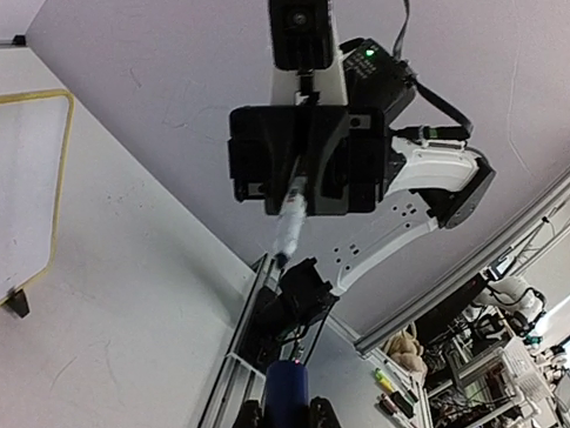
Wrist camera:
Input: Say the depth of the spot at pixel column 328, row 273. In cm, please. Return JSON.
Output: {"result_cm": 60.0}
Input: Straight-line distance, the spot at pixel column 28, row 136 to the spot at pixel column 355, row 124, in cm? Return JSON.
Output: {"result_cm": 28.2}
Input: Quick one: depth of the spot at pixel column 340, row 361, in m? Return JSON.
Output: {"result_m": 0.787}
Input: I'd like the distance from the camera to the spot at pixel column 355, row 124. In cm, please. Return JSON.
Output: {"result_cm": 25.1}
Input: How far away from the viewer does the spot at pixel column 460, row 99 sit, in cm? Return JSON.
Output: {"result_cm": 67.4}
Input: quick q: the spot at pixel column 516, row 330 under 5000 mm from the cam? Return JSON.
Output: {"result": true}
